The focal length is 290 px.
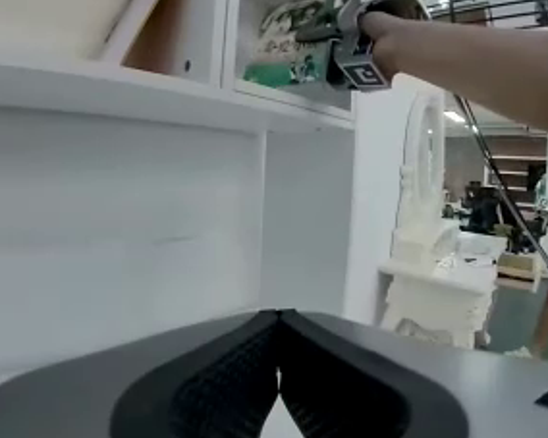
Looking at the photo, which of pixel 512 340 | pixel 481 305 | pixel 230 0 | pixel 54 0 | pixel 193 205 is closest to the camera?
pixel 230 0

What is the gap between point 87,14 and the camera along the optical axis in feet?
1.16

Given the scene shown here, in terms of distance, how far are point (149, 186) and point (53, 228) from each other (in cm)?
18.1

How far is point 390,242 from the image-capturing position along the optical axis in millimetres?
1335

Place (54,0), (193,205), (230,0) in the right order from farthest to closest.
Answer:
(193,205) → (54,0) → (230,0)

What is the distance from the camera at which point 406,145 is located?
1321 millimetres

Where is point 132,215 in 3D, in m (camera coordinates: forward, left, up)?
(0.497, 0.254, 0.002)

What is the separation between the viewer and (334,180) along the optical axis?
0.55m

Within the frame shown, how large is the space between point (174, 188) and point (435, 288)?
1.08 meters

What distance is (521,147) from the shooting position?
4.99 meters

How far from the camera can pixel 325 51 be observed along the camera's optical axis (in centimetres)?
38.1

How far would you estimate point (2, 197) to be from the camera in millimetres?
345

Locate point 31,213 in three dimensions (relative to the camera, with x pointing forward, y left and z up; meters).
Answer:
(0.380, 0.374, -0.004)

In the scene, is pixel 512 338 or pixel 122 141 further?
pixel 512 338

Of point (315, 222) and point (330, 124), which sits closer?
point (330, 124)

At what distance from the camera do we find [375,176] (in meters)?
1.10

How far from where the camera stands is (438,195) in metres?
1.73

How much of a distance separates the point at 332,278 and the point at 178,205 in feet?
1.11

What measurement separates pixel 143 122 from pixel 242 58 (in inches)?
10.50

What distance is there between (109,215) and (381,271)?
1149 mm

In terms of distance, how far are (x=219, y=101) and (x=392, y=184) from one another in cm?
111.7

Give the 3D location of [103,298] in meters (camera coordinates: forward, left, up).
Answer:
(0.481, 0.301, -0.149)

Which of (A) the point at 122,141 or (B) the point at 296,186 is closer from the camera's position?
(A) the point at 122,141
